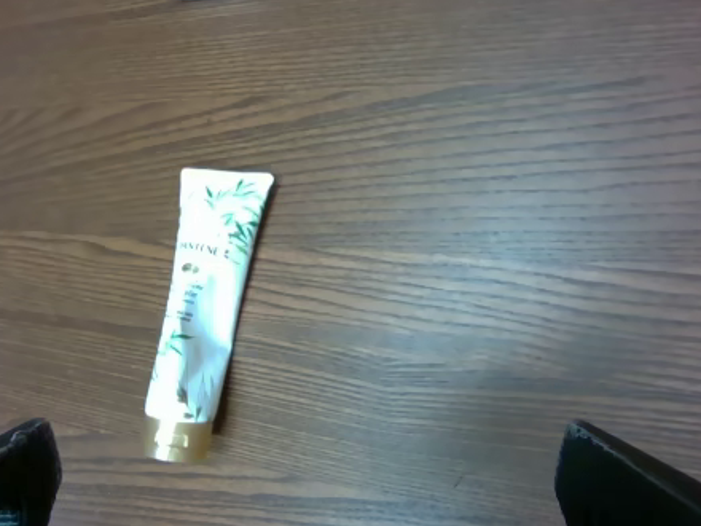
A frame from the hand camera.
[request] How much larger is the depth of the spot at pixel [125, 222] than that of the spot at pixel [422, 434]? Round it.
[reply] 8 centimetres
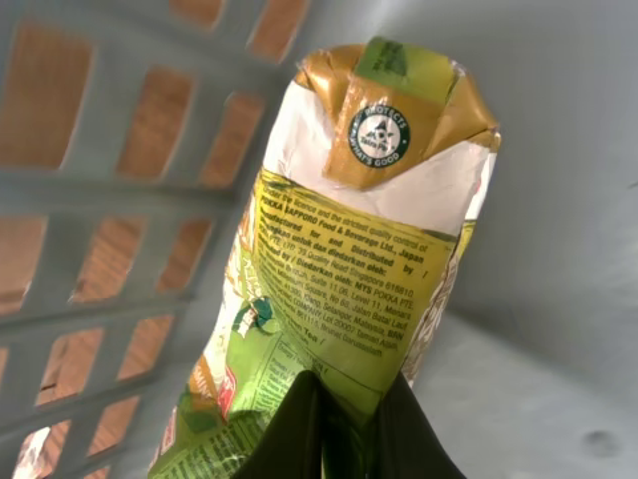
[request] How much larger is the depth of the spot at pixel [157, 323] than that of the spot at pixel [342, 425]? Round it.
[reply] 6 centimetres
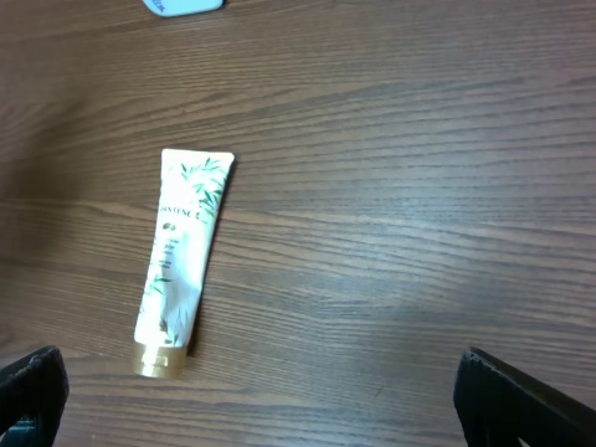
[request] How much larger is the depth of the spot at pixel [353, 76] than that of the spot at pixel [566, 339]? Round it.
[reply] 6 centimetres
